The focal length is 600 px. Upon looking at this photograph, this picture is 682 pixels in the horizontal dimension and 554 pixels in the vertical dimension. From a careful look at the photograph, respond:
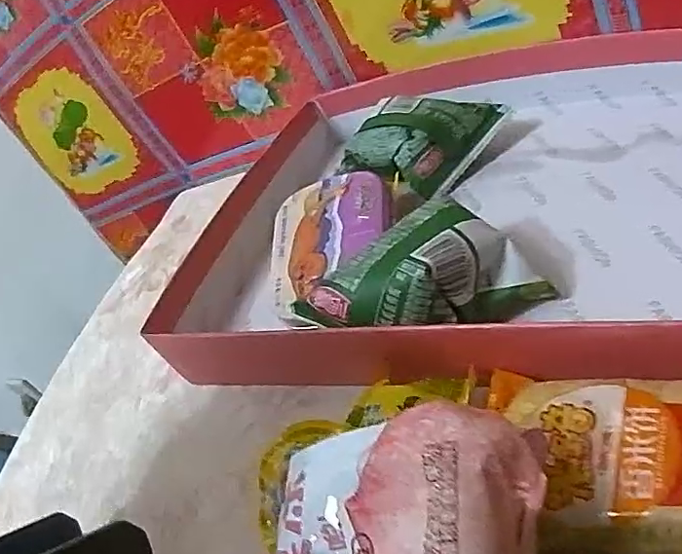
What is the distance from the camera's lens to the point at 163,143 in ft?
1.312

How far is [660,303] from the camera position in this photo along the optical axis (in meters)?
0.160

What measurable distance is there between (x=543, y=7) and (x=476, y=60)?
4.4cm

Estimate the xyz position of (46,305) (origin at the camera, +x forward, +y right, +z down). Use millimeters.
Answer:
(698, -376, 17)

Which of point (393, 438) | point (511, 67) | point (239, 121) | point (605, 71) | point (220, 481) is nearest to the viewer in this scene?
point (393, 438)

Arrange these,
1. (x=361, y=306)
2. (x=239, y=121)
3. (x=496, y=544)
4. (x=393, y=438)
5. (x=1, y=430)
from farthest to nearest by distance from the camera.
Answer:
(x=1, y=430)
(x=239, y=121)
(x=361, y=306)
(x=393, y=438)
(x=496, y=544)

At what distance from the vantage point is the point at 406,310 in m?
0.167

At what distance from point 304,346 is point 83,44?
11.57 inches

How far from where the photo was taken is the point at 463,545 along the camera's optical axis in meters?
0.092

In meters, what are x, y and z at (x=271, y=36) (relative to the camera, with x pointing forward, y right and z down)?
(0.311, -0.042, -0.133)

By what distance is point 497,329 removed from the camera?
5.58 inches

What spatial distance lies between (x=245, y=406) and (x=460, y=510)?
13.5 cm

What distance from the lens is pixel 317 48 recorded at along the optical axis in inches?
12.10

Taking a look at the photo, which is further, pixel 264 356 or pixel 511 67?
pixel 511 67

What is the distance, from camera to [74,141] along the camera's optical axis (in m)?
0.425

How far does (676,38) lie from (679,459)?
0.204m

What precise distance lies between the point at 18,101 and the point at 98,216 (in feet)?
0.416

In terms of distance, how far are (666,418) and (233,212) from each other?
0.215 m

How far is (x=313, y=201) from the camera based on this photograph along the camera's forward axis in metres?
0.235

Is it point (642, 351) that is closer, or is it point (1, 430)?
point (642, 351)

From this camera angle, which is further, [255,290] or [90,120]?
[90,120]

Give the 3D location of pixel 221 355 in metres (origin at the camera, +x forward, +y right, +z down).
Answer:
(0.211, -0.043, 0.027)

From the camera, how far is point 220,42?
0.323 meters
